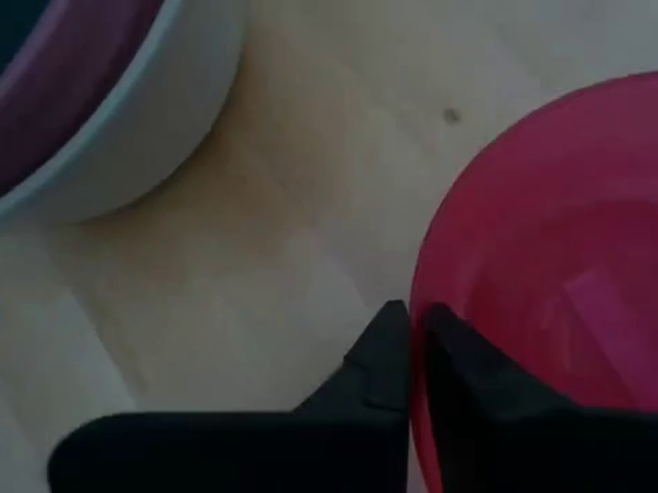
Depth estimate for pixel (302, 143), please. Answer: 16.0 cm
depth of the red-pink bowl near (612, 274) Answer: 11.9 cm
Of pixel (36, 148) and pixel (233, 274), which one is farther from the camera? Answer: pixel (233, 274)
